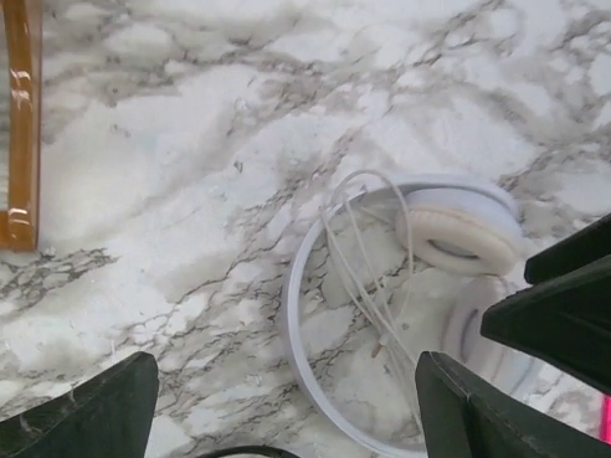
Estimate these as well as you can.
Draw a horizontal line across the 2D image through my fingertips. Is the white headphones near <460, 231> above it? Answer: yes
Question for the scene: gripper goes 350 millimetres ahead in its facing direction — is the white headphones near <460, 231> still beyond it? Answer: no
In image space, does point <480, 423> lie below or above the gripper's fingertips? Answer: below
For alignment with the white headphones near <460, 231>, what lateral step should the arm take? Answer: 100 millimetres right
